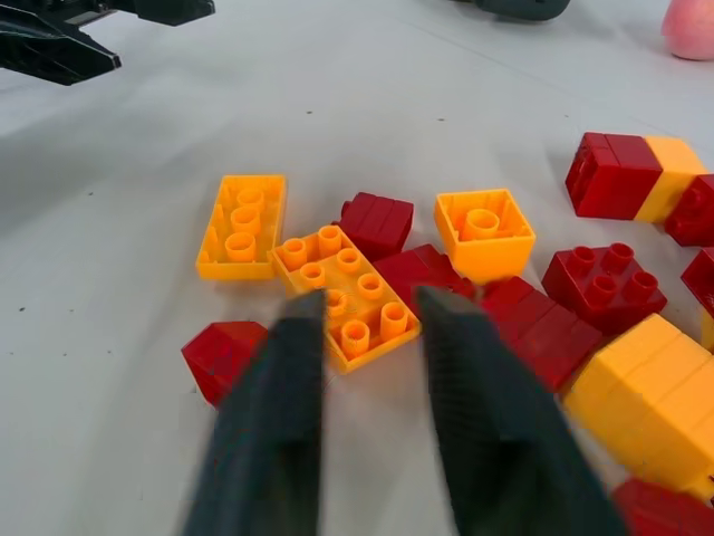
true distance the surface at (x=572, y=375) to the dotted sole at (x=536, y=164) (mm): Not in this picture.
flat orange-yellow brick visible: True.
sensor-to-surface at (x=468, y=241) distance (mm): 173
